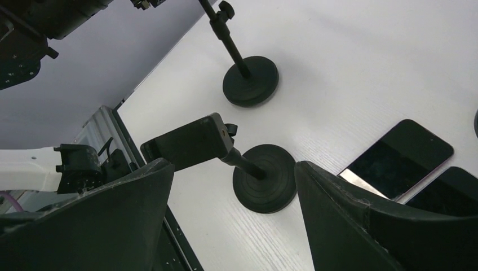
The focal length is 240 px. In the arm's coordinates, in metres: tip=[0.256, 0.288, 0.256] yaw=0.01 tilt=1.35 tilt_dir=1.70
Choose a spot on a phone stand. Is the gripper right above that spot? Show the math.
Phone stand: at (251, 78)
Going straight down, the gripper lands at: (312, 215)
Gap right in the picture ≈ -0.078 m
Gap up in the picture ≈ 0.253 m
Picture right, in the arm's axes = (cos(yaw), sin(yaw)) = (cos(0.01), sin(0.01)) = (1.000, 0.010)
Picture up, in the arm's axes = (-sin(yaw), cos(yaw)) = (-0.010, 1.000)
Move = gap right × picture right + gap up × picture up = -0.078 × (1.000, 0.010) + 0.253 × (-0.010, 1.000) = (-0.081, 0.252) m
Target = tip + move = (0.256, 0.288) + (-0.081, 0.252) = (0.175, 0.540) m
Length of the move = √((-0.081)² + 0.252²) = 0.265 m
Lined up (within 0.02 m)? 0.265 ≥ 0.02, so no
